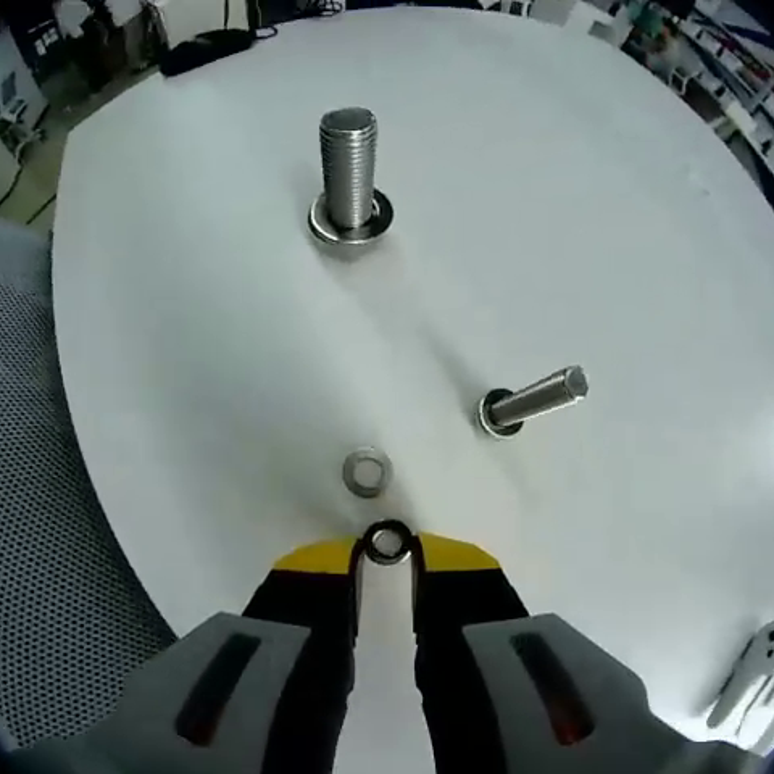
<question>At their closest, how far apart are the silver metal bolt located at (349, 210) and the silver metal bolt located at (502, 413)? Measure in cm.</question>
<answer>7.7</answer>
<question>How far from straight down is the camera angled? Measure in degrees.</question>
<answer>14</answer>
